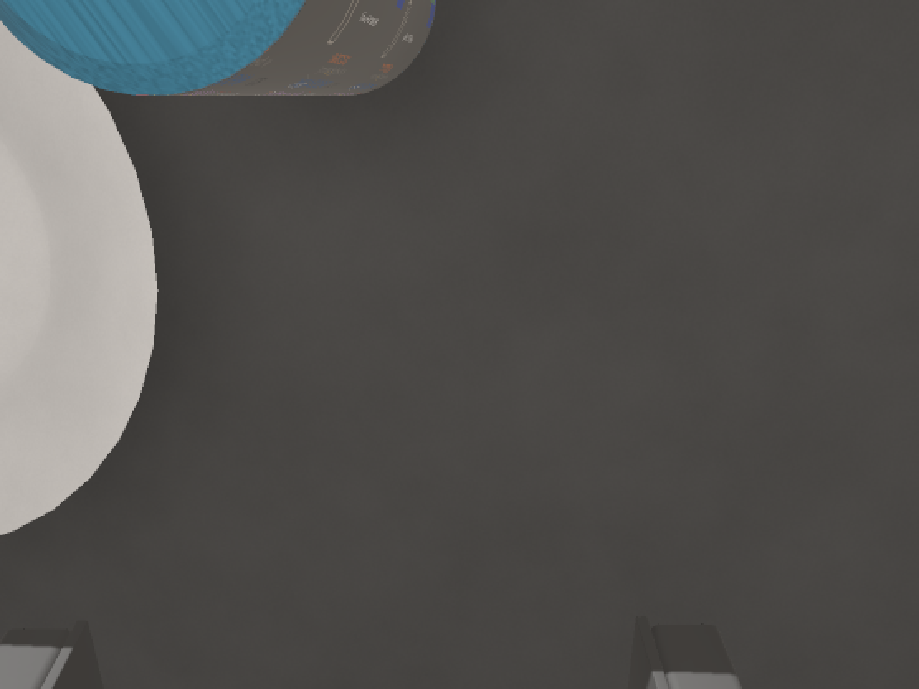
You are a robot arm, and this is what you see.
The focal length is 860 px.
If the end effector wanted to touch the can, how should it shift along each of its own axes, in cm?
I can touch the can with my fingertips by moving 2.0 cm to the left, 7.5 cm up and 3.8 cm forward.
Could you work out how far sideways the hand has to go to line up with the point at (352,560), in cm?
Laterally, the point at (352,560) lies away from the gripper tips by 1.9 cm to the left.
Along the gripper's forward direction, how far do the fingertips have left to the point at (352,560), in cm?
The approach depth from the fingertips to the point at (352,560) is about 14.7 cm.
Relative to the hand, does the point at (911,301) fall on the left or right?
To reach the point at (911,301), the hand has to go right.
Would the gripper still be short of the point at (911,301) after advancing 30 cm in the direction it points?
No.
